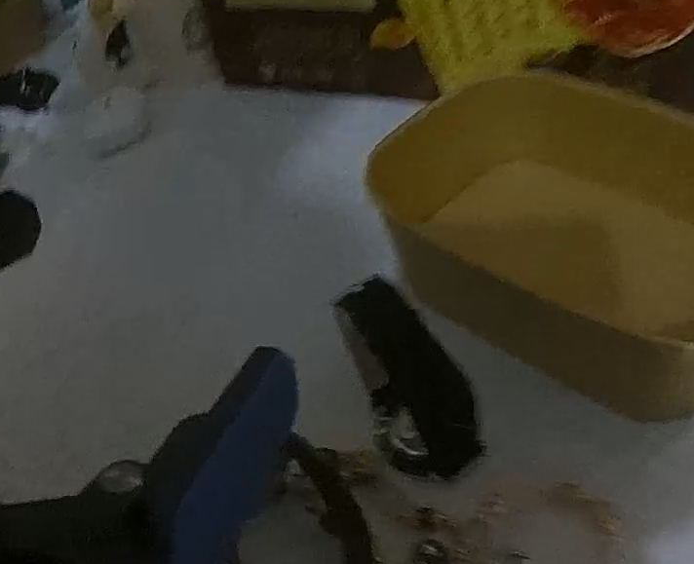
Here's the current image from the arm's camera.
Query: Which is closest to the camera between the surface at (555, 238) and the surface at (176, 448)? Answer in JSON.
Result: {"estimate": "surface at (176, 448)"}
Query: Camera distance of the surface at (360, 230), in cm? Answer in JSON.
Result: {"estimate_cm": 29.0}
Query: Which one's nearer, the surface at (336, 283) or the surface at (306, 131)? Answer in JSON.
Result: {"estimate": "surface at (336, 283)"}
Query: Range to the surface at (483, 107), in cm? Answer in JSON.
Result: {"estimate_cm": 26.9}
Query: Between the surface at (483, 107) and the surface at (555, 238), how far is it, in cm? Answer in JSON.
Result: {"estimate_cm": 7.1}
Query: Can you measure the surface at (306, 131) to the surface at (176, 448), in cm? Answer in JSON.
Result: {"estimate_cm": 29.1}
